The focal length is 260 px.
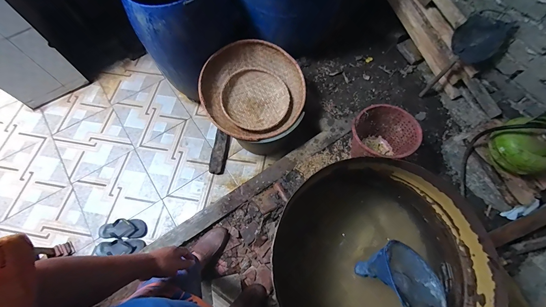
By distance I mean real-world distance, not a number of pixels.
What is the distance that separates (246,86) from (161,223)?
2.955ft

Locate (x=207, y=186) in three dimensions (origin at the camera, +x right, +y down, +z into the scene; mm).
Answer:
(-392, 198, 1541)

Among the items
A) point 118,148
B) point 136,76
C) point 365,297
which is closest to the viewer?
point 365,297

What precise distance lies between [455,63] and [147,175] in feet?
6.194

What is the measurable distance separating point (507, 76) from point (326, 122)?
35.35 inches

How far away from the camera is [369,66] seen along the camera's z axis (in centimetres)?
165.1

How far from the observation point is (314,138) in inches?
58.11

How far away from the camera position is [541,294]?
3.619 feet

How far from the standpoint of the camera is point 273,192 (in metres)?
1.330

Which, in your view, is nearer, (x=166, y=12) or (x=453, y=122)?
(x=166, y=12)

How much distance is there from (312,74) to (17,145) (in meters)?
1.930

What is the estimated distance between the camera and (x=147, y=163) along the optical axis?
161.2cm

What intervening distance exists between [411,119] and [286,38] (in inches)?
31.61

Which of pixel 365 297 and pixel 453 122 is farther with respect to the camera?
pixel 453 122

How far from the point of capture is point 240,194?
4.421 ft

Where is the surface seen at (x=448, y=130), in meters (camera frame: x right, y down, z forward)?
(0.999, -0.129, 1.473)

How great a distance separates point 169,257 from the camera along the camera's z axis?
564 mm

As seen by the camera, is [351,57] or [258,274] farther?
[351,57]

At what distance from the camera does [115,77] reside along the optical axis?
1.868 m

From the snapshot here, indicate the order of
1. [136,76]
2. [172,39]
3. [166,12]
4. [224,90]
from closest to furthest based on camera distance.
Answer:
[166,12], [172,39], [224,90], [136,76]

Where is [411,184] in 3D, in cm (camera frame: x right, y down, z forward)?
(44.7, 9.8, 83.4)

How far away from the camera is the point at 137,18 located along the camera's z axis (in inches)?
44.94

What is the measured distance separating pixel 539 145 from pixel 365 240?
0.860 meters
